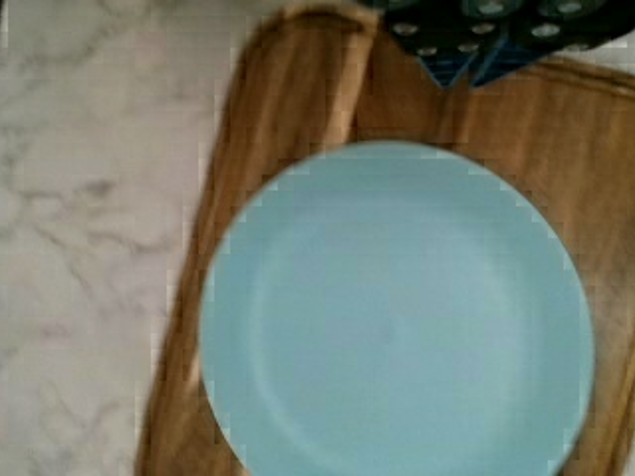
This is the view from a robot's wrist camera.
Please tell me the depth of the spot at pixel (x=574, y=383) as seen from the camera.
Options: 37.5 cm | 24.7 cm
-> 37.5 cm
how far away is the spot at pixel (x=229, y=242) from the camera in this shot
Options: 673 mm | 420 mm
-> 420 mm
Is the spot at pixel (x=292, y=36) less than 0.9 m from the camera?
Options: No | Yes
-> Yes
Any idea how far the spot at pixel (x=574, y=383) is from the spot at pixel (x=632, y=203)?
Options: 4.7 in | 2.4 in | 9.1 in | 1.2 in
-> 4.7 in
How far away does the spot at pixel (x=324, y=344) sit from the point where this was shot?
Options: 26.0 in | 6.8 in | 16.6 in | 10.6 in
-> 16.6 in
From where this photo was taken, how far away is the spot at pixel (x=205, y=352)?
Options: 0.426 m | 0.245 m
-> 0.426 m
